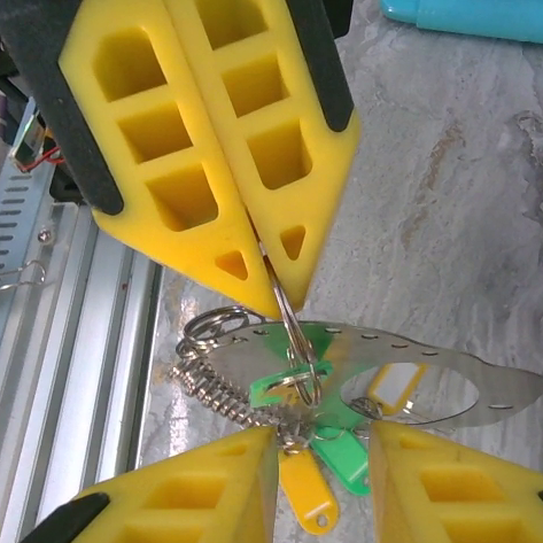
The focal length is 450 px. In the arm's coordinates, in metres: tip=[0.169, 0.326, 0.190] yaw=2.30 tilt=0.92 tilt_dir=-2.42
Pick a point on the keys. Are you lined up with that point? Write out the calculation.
Keys: at (305, 489)
Where the gripper would land if it went straight down: (324, 483)
Error right in the picture ≈ -0.010 m
Error up in the picture ≈ -0.003 m
Picture right, in the arm's axes = (cos(yaw), sin(yaw)) = (cos(2.30), sin(2.30)) = (-0.666, 0.746)
Picture up, in the arm's axes = (-sin(yaw), cos(yaw)) = (-0.746, -0.666)
Move = error right · picture right + error up · picture up = -0.010 · (-0.666, 0.746) + (-0.003) · (-0.746, -0.666) = (0.009, -0.005) m
Goal = tip + move = (0.169, 0.326) + (0.009, -0.005) = (0.178, 0.321) m
Length of the move = √(0.009² + (-0.005)²) = 0.010 m
Lined up (within 0.02 m)? 0.010 < 0.02, so yes
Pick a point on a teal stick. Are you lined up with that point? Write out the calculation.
Teal stick: at (525, 21)
Where the gripper would land if it went straight down: (324, 483)
Error right in the picture ≈ 0.171 m
Error up in the picture ≈ 0.338 m
Picture right, in the arm's axes = (cos(yaw), sin(yaw)) = (cos(2.30), sin(2.30)) = (-0.666, 0.746)
Picture up, in the arm's axes = (-sin(yaw), cos(yaw)) = (-0.746, -0.666)
Move = error right · picture right + error up · picture up = 0.171 · (-0.666, 0.746) + 0.338 · (-0.746, -0.666) = (-0.366, -0.098) m
Goal = tip + move = (0.169, 0.326) + (-0.366, -0.098) = (-0.197, 0.228) m
Length of the move = √((-0.366)² + (-0.098)²) = 0.379 m
Lined up (within 0.02 m)? 0.379 ≥ 0.02, so no
